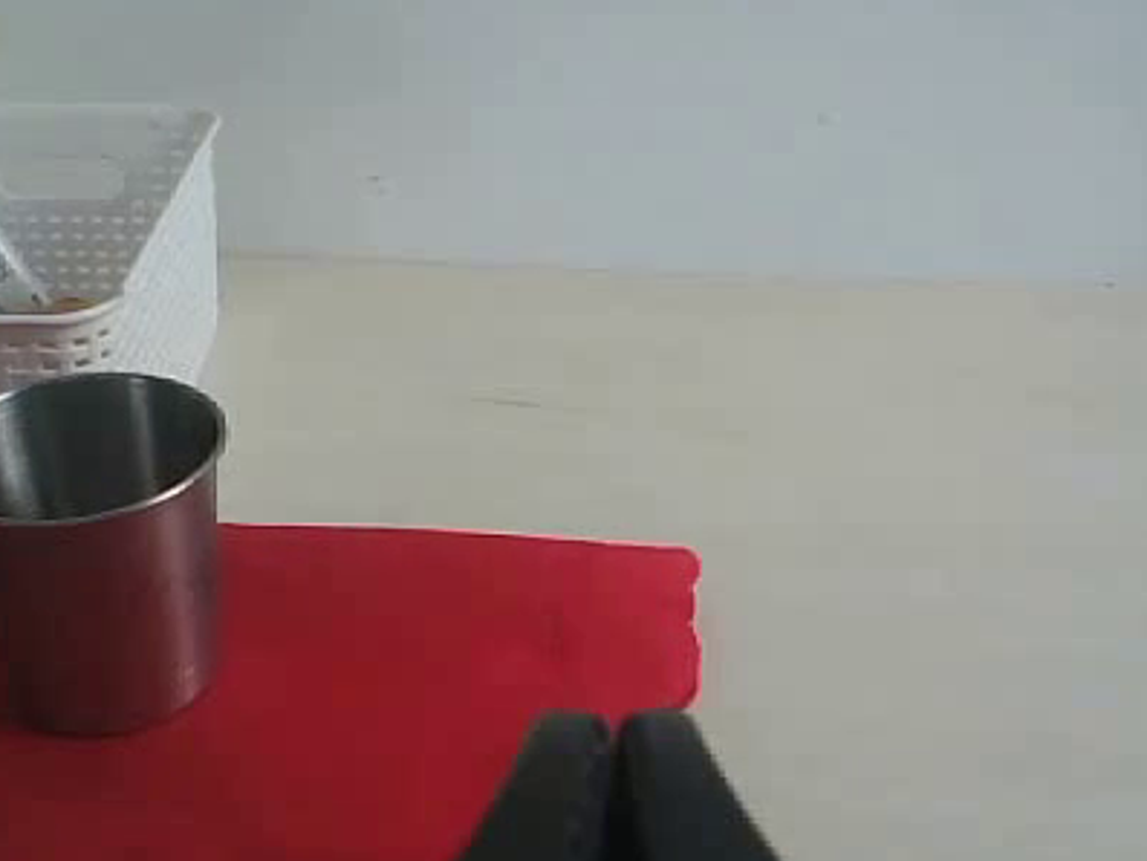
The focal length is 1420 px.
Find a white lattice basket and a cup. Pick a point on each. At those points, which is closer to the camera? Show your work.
White lattice basket: pixel (99, 189), depth ≈ 62.8 cm
Cup: pixel (73, 483), depth ≈ 41.6 cm
Depths: 41.6 < 62.8
Answer: cup
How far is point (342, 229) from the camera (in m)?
0.695
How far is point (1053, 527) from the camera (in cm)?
51.4
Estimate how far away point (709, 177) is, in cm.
67.0
